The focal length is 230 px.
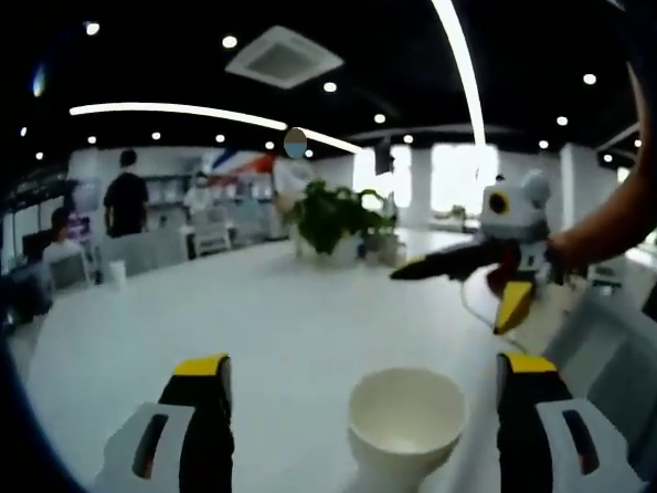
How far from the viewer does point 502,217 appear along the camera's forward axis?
20.2 cm

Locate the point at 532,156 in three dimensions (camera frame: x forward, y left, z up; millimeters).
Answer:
(3355, -4300, 2056)

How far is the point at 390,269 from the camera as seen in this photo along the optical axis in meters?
0.799

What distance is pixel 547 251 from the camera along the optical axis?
0.162 meters

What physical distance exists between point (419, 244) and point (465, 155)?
15.039 ft

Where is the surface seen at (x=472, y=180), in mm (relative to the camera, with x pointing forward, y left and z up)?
(4385, -3138, 1515)

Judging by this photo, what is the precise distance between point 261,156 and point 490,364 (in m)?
6.310

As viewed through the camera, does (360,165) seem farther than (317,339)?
Yes

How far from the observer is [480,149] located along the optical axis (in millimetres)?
4122

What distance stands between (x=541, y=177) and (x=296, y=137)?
1.619m

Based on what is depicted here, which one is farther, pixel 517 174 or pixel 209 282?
pixel 517 174

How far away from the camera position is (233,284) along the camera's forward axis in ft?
2.159

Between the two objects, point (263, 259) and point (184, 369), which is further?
point (263, 259)

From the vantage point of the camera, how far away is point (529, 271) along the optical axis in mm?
155

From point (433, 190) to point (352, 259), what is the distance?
4969 millimetres

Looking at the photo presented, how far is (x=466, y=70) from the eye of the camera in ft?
5.281

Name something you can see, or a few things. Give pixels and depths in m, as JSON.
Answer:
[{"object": "white paper cup", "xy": [405, 425], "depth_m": 0.107}]

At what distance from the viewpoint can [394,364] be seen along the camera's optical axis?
30.0cm
